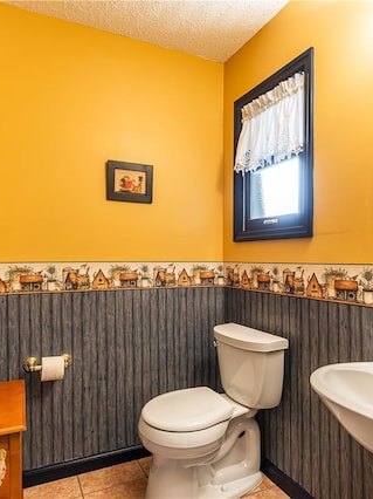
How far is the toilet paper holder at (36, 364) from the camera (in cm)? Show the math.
Opposite edges: (23, 365), (71, 360)
True size ≈ 25.7 cm
Apparent size = sqrt((71 - 23)^2 + (365 - 360)^2) = 48 px
Focal length ≈ 330 px
Depth = focal length * true size / apparent size = 330 * 25.7 / 48 = 176.7 cm
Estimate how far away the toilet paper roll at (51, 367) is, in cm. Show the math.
Opposite edges: (53, 356), (53, 381)
True size ≈ 12.9 cm
Apparent size = 381 - 356 = 25 px
Depth = focal length * true size / apparent size = 330 * 12.9 / 25 = 170.3 cm
